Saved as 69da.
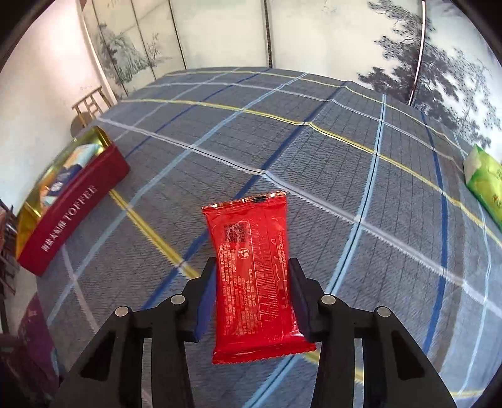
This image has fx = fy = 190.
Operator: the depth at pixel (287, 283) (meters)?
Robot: The depth of pixel (287, 283) is 0.105 m.
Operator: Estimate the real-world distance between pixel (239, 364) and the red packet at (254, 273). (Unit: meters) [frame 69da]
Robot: From pixel (239, 364) to the red packet at (254, 273) it is 0.065 m.
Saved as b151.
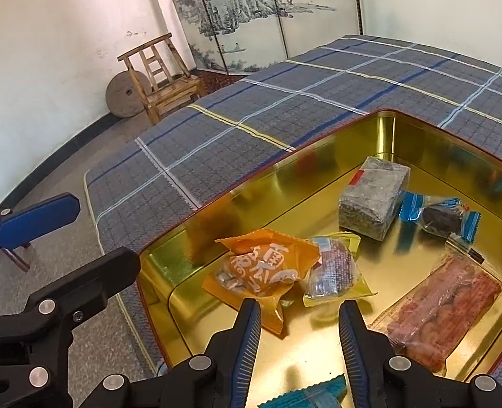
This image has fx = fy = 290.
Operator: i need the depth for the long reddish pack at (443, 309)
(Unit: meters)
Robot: In camera coordinates, the long reddish pack at (443, 309) has a depth of 0.120 m.
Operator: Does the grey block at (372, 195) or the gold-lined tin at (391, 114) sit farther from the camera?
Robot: Between the grey block at (372, 195) and the gold-lined tin at (391, 114), the more distant from the lens is the gold-lined tin.
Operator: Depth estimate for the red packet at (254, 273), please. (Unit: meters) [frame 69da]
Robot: The red packet at (254, 273) sits 0.109 m from the camera.
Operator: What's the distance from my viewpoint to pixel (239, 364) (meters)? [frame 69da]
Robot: Pixel (239, 364) sits 0.096 m from the camera.
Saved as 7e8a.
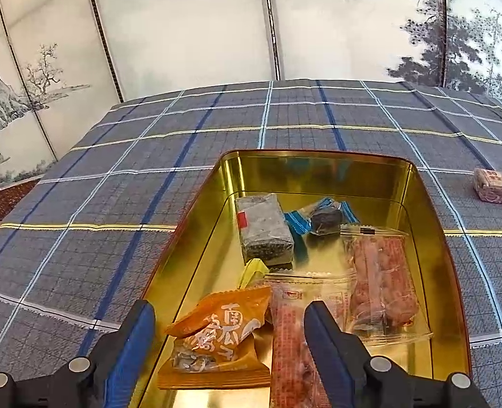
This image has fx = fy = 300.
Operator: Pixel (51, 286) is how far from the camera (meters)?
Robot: In this image, the depth of pixel (51, 286) is roughly 0.224 m.
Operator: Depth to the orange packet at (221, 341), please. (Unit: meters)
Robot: The z-distance from the camera to the orange packet at (221, 341) is 0.143 m.
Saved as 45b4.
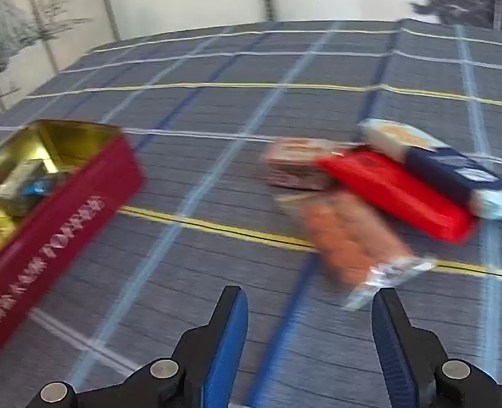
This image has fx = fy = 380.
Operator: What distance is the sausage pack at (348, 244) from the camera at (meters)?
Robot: The distance between the lens and the sausage pack at (348, 244) is 0.201 m.
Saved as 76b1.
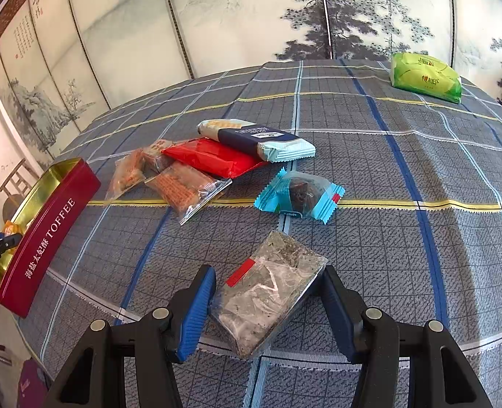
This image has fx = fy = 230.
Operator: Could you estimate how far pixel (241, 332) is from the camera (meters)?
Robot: Looking through the camera, pixel (241, 332) is about 0.087 m away.
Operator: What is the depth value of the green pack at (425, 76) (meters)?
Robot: Relative to the camera, the green pack at (425, 76) sits at a depth of 0.242 m.
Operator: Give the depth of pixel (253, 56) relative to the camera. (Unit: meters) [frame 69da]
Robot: Along the camera's viewing axis, pixel (253, 56) is 0.555 m out.
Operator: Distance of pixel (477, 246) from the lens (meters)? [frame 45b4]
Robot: Pixel (477, 246) is at a depth of 0.196 m.
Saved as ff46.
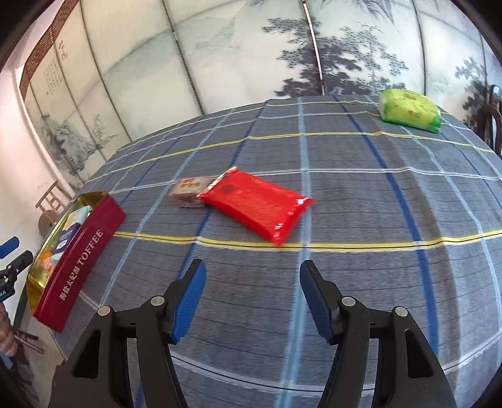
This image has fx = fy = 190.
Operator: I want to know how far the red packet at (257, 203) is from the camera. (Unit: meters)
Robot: The red packet at (257, 203) is at a depth of 0.182 m.
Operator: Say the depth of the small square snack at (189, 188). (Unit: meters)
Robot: The scene depth at the small square snack at (189, 188) is 0.218 m.
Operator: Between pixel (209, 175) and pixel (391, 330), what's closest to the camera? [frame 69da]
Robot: Of pixel (209, 175) and pixel (391, 330), the shallower in depth is pixel (391, 330).
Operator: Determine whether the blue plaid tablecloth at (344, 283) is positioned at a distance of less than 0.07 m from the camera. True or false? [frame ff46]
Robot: false
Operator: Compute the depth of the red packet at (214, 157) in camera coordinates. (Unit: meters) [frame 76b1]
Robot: The distance from the camera to the red packet at (214, 157) is 0.182 m.
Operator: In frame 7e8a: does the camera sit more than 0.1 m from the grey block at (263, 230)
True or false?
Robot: true
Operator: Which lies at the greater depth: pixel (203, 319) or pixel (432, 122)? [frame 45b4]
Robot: For pixel (203, 319) versus pixel (432, 122), the deeper object is pixel (432, 122).
